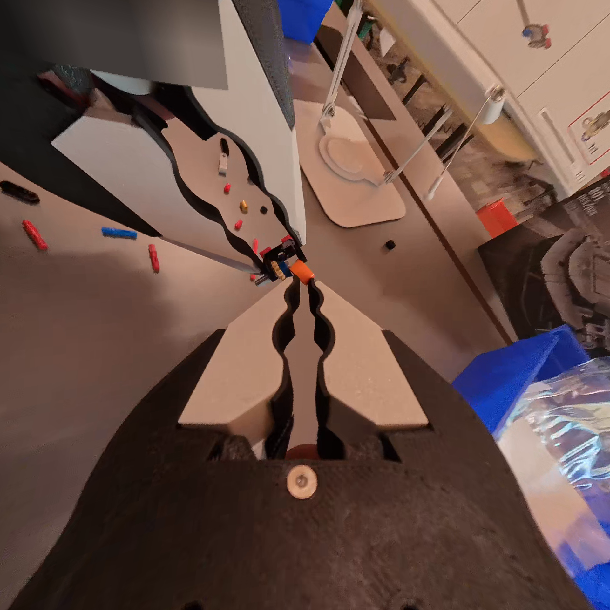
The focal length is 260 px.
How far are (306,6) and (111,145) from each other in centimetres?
55.8

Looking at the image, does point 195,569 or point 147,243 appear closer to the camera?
point 195,569

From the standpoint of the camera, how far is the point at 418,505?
0.047 m

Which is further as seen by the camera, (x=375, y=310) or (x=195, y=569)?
(x=375, y=310)

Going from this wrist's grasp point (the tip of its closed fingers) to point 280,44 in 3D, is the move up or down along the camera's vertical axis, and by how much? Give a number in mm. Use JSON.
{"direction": "up", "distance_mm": 72}

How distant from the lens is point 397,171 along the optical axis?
0.373 metres

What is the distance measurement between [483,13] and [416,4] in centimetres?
5.9

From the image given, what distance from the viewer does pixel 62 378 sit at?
6.70 inches

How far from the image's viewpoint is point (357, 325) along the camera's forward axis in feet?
0.316

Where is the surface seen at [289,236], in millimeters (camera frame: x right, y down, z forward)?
(-10, -42, 160)

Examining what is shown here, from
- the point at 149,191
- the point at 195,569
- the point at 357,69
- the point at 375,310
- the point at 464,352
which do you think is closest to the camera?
the point at 195,569

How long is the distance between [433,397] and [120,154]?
124mm

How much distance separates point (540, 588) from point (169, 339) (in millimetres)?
222

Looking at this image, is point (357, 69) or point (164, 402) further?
point (357, 69)

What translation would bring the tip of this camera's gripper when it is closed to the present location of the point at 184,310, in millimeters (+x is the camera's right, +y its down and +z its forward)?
(-104, 20, 67)

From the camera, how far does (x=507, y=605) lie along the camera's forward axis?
0.036 meters

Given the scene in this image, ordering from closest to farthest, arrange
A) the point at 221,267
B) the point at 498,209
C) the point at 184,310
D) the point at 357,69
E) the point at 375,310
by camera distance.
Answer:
the point at 184,310, the point at 221,267, the point at 375,310, the point at 357,69, the point at 498,209

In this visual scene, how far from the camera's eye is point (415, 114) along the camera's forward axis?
2.556 meters

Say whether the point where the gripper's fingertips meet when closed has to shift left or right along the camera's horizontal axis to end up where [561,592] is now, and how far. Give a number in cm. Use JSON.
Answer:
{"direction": "right", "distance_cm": 4.0}

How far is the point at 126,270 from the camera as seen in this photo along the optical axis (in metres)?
0.211

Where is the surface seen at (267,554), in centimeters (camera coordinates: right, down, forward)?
(-0.6, 4.0, 4.1)

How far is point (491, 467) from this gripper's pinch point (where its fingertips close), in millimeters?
116

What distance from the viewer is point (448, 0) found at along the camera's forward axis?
220 millimetres

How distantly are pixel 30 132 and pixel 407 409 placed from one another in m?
0.132

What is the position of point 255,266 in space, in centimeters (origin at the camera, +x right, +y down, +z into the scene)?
(-2.7, -2.1, 14.1)

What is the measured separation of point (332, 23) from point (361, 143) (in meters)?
0.371

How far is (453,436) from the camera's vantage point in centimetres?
6.1
